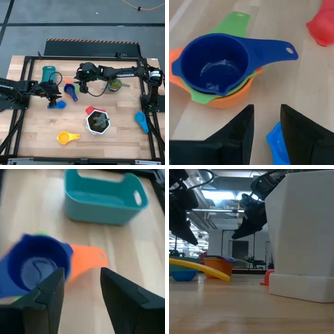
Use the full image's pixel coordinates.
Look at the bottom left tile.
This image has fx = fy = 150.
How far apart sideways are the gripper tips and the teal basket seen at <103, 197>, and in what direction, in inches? 2.6in right.
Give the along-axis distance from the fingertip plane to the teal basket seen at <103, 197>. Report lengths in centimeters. Approx. 26.8cm.
